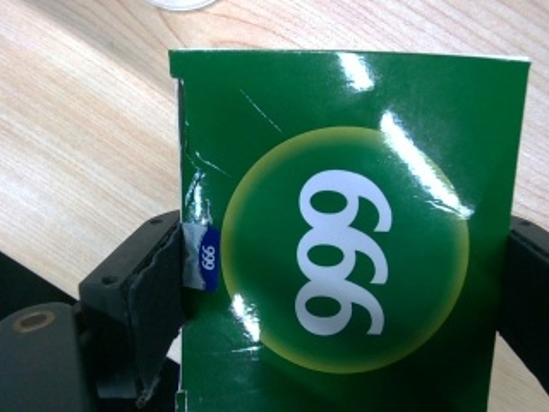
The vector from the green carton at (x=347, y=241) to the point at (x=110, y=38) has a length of 141 millimeters.
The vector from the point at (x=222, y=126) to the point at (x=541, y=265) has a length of 71 millimeters.
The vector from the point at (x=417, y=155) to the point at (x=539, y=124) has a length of 103 millimeters.
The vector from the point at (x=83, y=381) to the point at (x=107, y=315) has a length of 15 millimeters.
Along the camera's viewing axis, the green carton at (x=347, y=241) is 82 millimeters out.
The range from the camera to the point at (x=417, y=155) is 78 millimeters.
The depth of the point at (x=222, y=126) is 81 millimeters.
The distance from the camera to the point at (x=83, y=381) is 52 millimeters.
